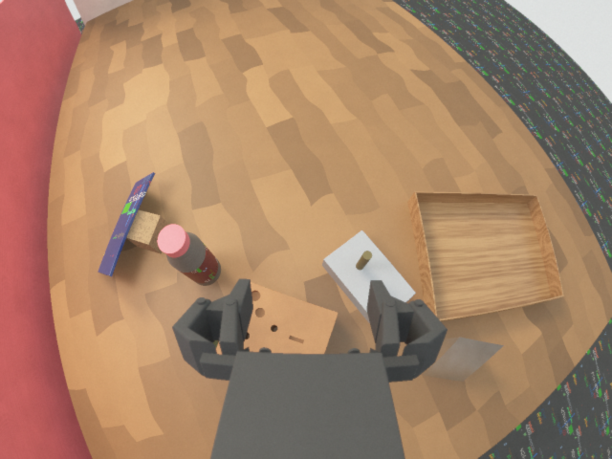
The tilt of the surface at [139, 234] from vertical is 89°.
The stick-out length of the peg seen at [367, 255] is 4.4 centimeters.
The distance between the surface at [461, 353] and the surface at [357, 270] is 16.0 centimeters.
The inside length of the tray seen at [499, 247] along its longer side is 24.0 centimeters.
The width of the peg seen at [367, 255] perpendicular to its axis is 1.0 centimeters.
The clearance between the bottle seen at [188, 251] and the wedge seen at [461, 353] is 28.5 centimeters.
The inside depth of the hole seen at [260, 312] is 0.6 centimeters.
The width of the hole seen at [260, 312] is 1.1 centimeters.
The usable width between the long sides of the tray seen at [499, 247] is 17.2 centimeters.
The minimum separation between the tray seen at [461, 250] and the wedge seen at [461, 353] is 2.3 centimeters.
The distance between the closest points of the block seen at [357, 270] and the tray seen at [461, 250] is 2.1 centimeters.
